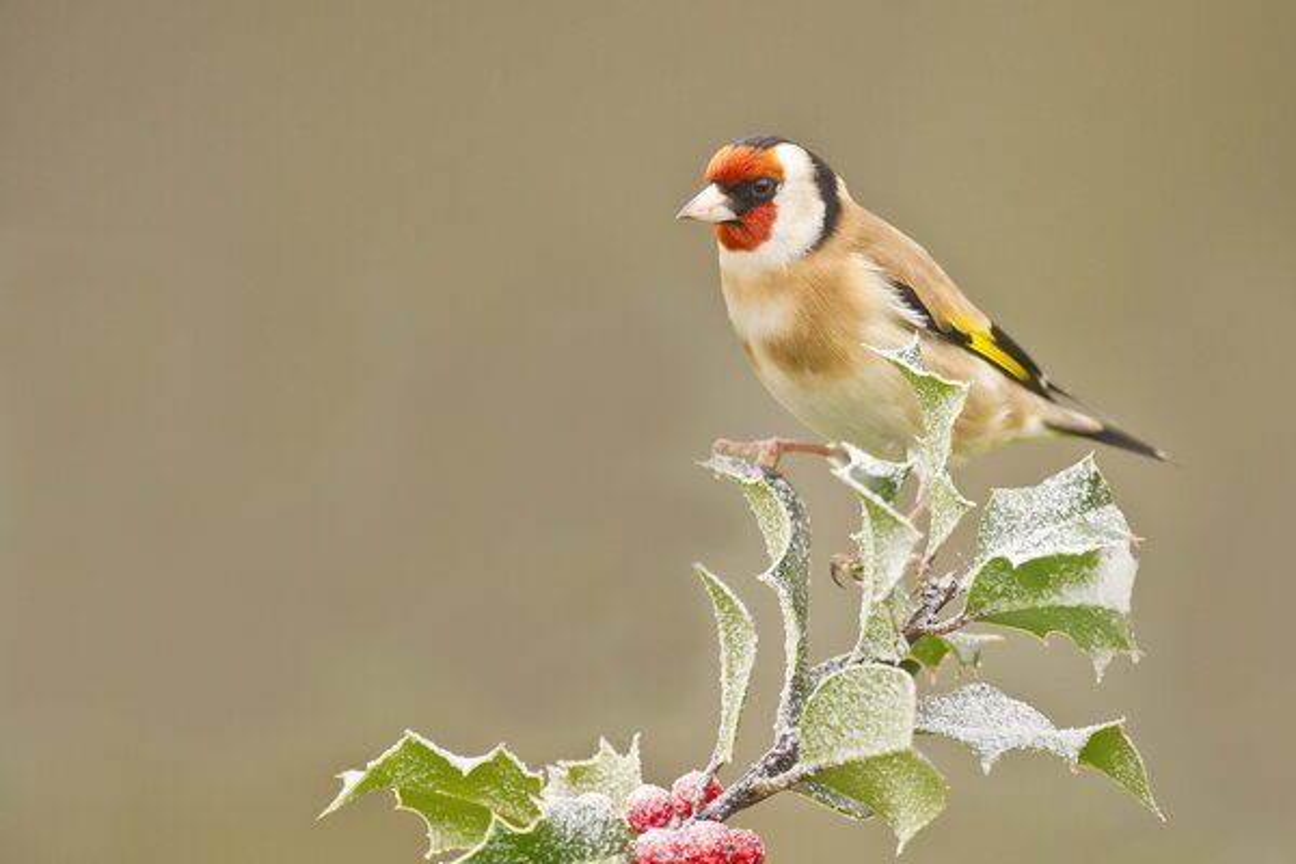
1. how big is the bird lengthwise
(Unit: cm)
12.2
